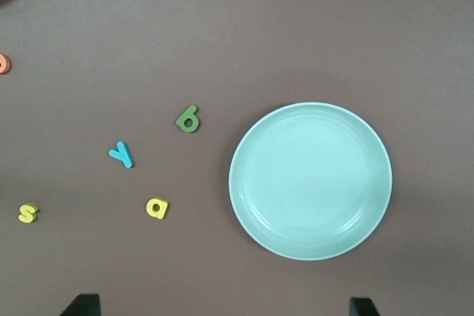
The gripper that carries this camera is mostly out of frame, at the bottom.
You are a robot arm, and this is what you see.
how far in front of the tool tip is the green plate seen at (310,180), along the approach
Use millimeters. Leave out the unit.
374
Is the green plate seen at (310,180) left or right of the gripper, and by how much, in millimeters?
82 right
